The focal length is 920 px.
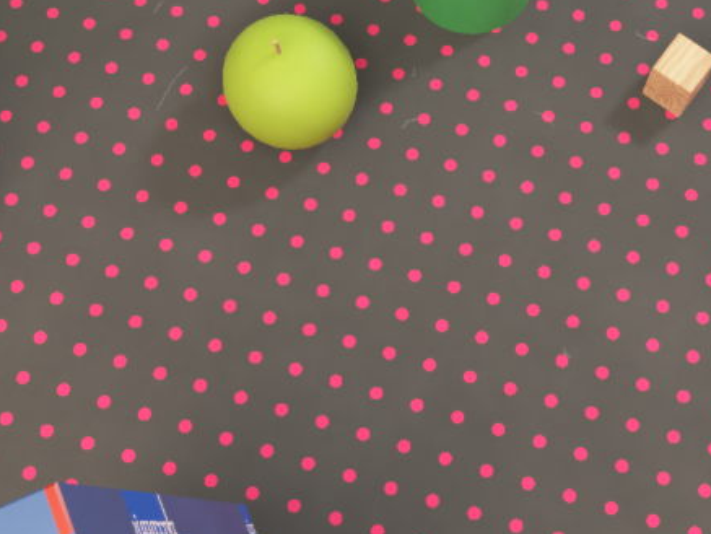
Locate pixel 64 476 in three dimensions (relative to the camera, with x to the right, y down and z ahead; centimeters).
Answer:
(-14.7, 10.7, 49.0)

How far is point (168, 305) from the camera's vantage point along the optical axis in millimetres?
510

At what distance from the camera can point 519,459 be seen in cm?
46.5

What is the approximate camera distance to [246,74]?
0.476 m

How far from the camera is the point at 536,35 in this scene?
531 mm

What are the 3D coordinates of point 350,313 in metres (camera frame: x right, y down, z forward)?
(-0.002, 0.025, 0.497)

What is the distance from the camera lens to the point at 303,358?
0.493 metres

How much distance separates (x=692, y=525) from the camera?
446 mm

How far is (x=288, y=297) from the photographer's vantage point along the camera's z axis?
19.82 inches

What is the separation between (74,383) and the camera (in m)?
0.503
